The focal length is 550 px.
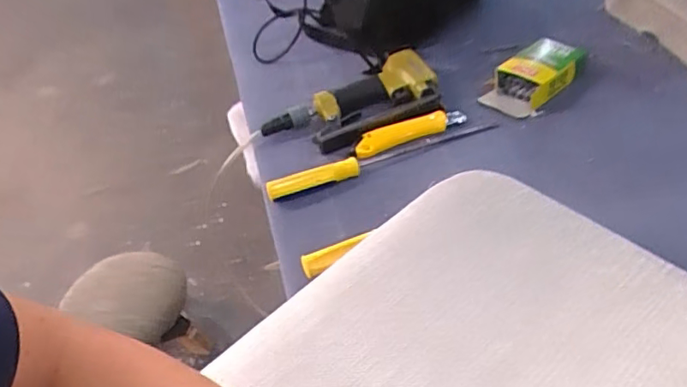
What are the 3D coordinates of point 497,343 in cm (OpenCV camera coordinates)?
(12.0, 11.7, 43.0)

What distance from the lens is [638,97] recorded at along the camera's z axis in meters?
0.746

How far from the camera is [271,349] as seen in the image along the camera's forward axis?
1.489 ft

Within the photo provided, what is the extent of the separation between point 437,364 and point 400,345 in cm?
3.2

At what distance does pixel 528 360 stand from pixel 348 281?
0.162 m

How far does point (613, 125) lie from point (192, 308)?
1.279 meters

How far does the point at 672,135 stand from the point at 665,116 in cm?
3.6

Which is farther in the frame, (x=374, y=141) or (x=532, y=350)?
(x=374, y=141)

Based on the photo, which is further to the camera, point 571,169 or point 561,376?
point 571,169

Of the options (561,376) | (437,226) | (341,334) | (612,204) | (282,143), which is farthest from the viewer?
(282,143)

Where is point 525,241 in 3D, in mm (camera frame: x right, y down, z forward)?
(163, 43, 494)

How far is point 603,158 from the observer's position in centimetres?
68.9

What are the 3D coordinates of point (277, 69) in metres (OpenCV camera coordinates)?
(-0.115, -0.214, 0.953)

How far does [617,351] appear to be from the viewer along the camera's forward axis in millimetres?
414

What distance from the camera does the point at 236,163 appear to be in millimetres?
1725

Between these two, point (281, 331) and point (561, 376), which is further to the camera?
point (281, 331)

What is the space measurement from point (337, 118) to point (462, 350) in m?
0.409

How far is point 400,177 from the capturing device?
0.710 meters

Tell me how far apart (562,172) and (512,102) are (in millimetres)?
133

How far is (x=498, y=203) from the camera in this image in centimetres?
52.9

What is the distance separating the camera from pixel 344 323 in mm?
457

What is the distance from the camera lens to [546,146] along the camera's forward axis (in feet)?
2.330

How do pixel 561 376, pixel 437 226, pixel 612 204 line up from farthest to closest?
pixel 612 204 → pixel 437 226 → pixel 561 376
